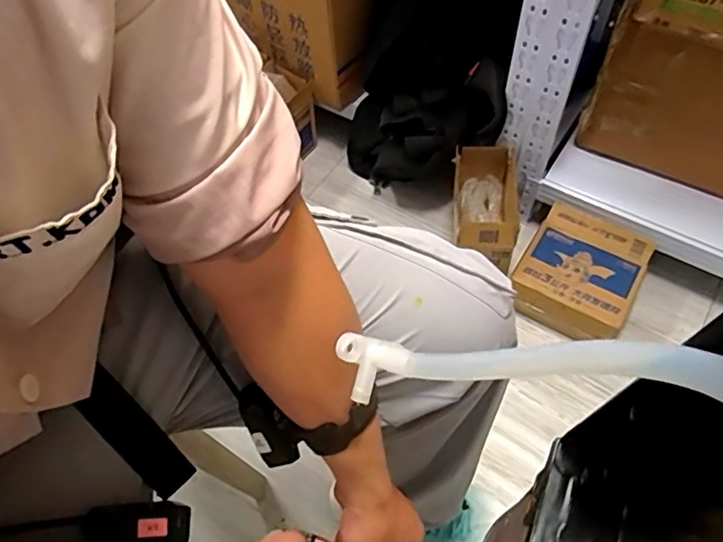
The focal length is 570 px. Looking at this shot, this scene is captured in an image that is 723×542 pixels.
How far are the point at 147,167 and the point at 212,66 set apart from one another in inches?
2.31

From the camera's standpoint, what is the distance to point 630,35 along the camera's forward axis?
88.0cm

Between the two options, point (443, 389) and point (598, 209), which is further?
point (598, 209)

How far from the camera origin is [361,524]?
1.654ft

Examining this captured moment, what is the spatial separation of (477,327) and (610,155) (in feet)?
2.40

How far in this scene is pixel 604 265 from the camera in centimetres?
100.2

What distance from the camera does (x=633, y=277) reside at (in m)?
0.98

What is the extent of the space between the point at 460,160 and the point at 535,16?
307mm

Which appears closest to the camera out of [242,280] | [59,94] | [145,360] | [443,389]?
[59,94]

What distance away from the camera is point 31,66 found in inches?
8.37

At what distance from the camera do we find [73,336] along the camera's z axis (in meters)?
0.33

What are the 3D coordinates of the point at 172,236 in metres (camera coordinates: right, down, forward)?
(-0.100, -0.018, 0.303)

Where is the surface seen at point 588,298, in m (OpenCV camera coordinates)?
(0.386, 0.046, 0.972)

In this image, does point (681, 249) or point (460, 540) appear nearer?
point (460, 540)

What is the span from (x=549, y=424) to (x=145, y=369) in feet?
2.42

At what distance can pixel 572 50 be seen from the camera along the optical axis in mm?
845

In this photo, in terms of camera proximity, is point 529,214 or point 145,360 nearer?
point 145,360

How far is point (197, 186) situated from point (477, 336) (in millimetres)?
280

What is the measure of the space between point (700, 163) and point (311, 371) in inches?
34.52

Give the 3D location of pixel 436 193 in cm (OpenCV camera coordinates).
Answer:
(15.6, -16.0, 119.1)

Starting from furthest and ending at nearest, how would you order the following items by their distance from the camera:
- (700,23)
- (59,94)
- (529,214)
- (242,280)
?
1. (529,214)
2. (700,23)
3. (242,280)
4. (59,94)

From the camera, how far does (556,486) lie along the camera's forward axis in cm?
20.5

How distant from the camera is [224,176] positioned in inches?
11.58
